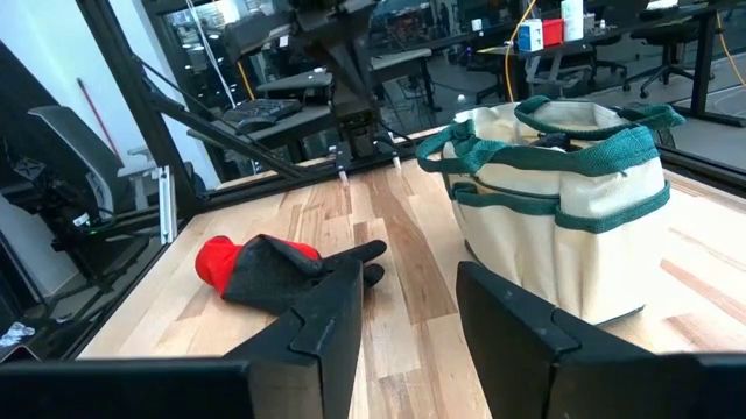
Question: Does the ray from the fingers go within 2 inches of the bag at (548, 164)? (yes/no)
Answer: No.

Question: Sideways move to line up with the glove at (262, 272), please.
Answer: Taken left-right from the claw, the glove at (262, 272) is located 5.5 inches left.

Question: In gripper-forward terms, how far away is the glove at (262, 272) from the tips?
Answer: The axial distance from the jaws to the glove at (262, 272) is 10.8 inches.

Question: how far forward along the gripper's axis is the bag at (548, 164) relative to the finger tips
Answer: Moving straight along its axis, the tool tip reaches the level of the bag at (548, 164) after 4.9 inches.

